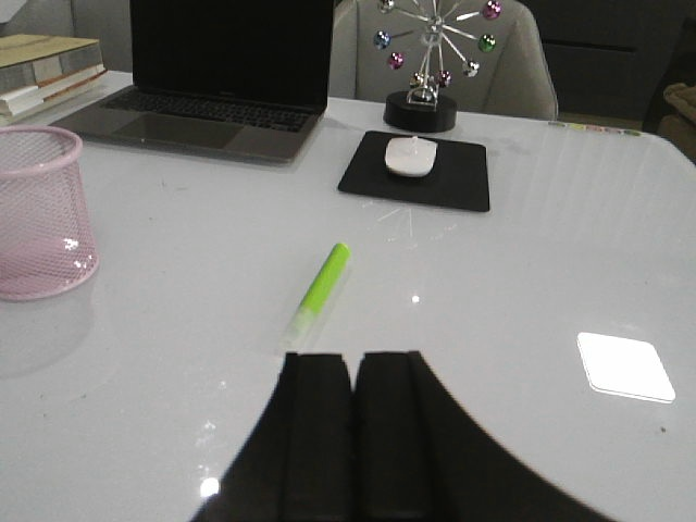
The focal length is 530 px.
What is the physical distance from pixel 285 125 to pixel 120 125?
206 mm

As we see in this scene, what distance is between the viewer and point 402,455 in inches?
3.33

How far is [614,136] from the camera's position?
0.806 meters

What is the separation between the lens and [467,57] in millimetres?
969

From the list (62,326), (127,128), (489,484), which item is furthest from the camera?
(127,128)

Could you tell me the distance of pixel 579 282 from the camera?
46.0 centimetres

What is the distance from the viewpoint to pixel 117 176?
0.571 metres

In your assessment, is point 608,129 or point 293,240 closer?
point 293,240

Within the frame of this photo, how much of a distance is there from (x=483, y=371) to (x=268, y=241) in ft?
0.726

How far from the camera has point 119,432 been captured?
29.9 centimetres

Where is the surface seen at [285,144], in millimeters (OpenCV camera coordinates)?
(-73, -129, 662)

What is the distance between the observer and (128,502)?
0.265 meters

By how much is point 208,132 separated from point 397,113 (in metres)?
0.268

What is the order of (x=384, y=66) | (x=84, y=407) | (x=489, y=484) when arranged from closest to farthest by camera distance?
(x=489, y=484)
(x=84, y=407)
(x=384, y=66)

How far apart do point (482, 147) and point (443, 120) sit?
77 millimetres

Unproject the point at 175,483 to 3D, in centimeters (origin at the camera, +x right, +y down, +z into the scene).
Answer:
(-8.6, 12.0, 27.5)

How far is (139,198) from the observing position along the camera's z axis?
0.534 metres

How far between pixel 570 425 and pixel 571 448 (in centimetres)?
1.7

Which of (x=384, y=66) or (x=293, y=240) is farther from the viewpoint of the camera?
(x=384, y=66)

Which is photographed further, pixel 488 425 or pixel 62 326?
pixel 62 326

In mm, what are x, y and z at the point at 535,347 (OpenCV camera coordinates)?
(136, 70, 383)

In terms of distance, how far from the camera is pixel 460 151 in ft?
2.305

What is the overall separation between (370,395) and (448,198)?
1.639 feet
